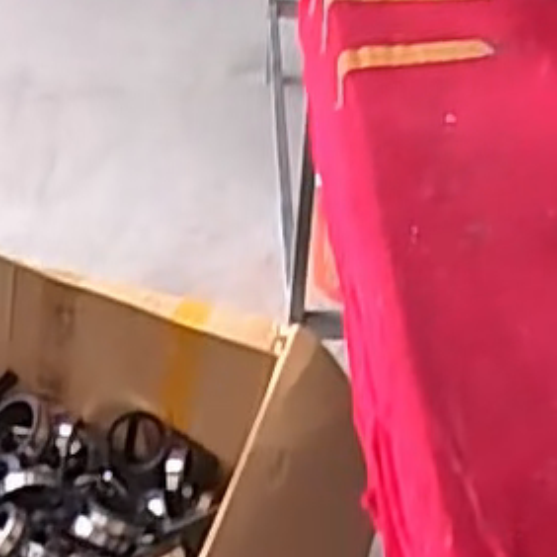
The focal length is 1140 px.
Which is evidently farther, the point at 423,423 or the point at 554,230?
the point at 554,230

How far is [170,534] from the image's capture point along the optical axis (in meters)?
1.146

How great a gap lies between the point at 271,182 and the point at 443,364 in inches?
59.02

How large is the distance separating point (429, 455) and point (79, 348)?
0.816m

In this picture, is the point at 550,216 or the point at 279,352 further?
the point at 279,352

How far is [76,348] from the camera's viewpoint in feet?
4.416

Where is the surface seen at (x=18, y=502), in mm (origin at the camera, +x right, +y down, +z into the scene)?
(-250, 217, 1160)

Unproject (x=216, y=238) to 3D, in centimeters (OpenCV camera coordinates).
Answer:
(-10.8, -7.2, 203.0)

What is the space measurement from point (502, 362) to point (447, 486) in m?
0.093

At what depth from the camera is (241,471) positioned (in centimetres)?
105.8

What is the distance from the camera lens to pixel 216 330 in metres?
1.277

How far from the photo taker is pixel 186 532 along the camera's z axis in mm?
1133

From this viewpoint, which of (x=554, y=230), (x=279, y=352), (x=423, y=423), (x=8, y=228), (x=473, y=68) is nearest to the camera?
(x=423, y=423)

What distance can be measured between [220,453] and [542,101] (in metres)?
0.602

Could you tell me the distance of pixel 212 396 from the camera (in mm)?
1315

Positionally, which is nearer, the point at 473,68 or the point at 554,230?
the point at 554,230

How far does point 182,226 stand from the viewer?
2050mm

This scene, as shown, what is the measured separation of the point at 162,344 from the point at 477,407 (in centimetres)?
74.5

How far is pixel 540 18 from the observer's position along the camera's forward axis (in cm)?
107.5

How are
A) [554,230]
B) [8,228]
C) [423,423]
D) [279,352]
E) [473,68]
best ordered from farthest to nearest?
1. [8,228]
2. [279,352]
3. [473,68]
4. [554,230]
5. [423,423]

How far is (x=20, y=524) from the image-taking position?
1.137m

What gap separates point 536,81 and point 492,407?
0.436 metres

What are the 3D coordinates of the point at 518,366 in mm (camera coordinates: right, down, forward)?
(134, 49, 631)
